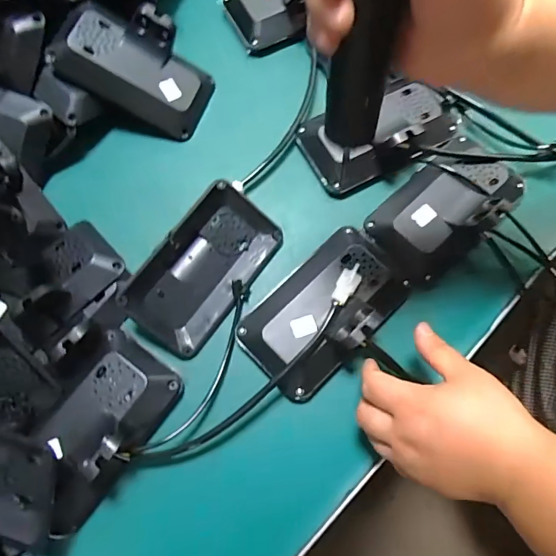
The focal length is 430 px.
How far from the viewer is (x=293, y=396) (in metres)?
0.39

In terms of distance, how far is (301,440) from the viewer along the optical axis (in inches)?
15.55

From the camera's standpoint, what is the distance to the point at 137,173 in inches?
18.51

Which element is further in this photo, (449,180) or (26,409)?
(449,180)

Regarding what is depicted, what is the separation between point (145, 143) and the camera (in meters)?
0.48

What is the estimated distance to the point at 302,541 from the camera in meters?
0.36

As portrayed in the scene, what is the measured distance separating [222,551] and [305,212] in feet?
1.07

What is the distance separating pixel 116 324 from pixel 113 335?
18 millimetres

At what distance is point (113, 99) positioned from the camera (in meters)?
0.45

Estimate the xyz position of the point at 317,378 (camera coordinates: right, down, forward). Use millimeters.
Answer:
(35, 90, 384)

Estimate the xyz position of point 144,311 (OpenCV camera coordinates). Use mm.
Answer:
(-122, 31, 392)

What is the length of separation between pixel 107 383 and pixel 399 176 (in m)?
0.35

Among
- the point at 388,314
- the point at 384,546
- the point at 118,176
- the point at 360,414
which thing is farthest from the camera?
the point at 384,546

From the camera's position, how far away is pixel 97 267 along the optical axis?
0.41m

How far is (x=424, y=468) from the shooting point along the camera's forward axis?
0.976 feet

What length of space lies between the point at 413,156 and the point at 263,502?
368 mm

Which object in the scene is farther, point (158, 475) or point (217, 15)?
point (217, 15)

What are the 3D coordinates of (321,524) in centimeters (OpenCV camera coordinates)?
(3.6, 20.5, 35.9)

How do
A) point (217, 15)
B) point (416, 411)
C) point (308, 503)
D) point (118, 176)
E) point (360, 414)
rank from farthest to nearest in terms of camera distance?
1. point (217, 15)
2. point (118, 176)
3. point (308, 503)
4. point (360, 414)
5. point (416, 411)

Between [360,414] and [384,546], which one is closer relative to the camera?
[360,414]

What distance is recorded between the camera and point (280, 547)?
14.20 inches

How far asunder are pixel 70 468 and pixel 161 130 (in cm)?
34.0

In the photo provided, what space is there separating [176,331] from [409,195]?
0.868 ft
